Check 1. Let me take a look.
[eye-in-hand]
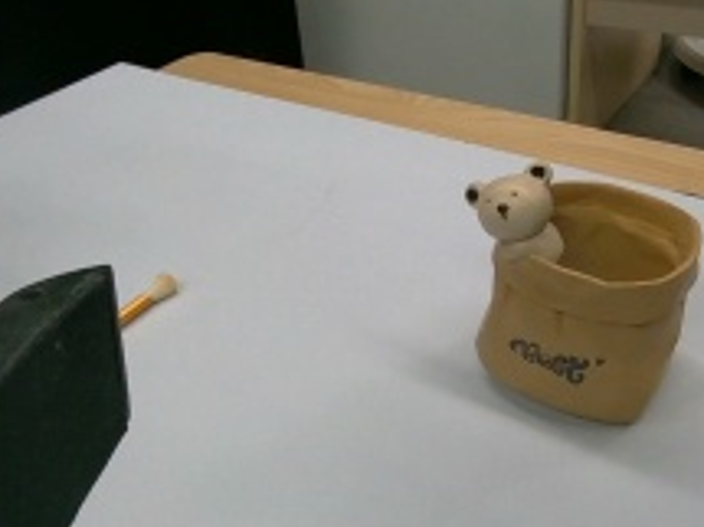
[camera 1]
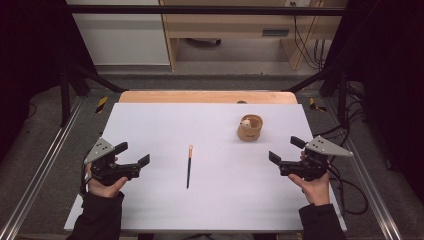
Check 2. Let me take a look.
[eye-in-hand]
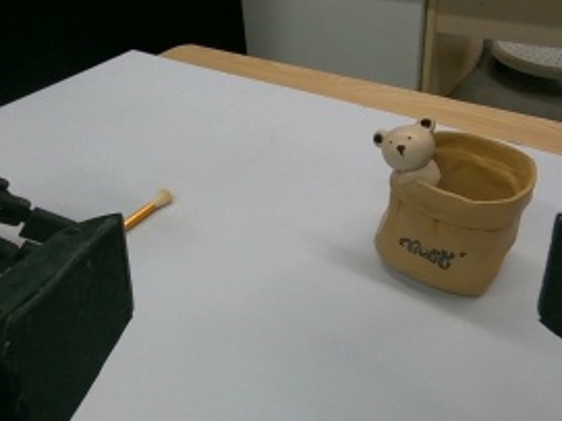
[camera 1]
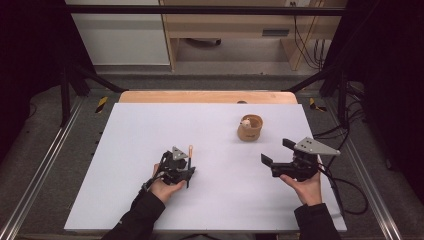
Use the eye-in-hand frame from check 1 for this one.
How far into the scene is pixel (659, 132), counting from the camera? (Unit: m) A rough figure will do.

Around 1.7 metres.

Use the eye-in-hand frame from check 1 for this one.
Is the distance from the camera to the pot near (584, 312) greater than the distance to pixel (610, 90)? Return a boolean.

False

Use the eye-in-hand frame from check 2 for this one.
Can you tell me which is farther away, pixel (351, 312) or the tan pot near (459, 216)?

Pixel (351, 312).

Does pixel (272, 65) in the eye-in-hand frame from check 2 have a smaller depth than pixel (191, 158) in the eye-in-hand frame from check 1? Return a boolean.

False

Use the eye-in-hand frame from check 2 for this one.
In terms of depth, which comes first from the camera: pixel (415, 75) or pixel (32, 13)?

Pixel (32, 13).

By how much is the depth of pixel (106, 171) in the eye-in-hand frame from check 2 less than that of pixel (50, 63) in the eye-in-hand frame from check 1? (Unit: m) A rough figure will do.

1.1 metres.

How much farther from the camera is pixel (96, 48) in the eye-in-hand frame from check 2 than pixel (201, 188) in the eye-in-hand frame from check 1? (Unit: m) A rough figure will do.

1.0 metres.

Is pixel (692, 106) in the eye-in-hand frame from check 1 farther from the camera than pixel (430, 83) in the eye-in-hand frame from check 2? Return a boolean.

True

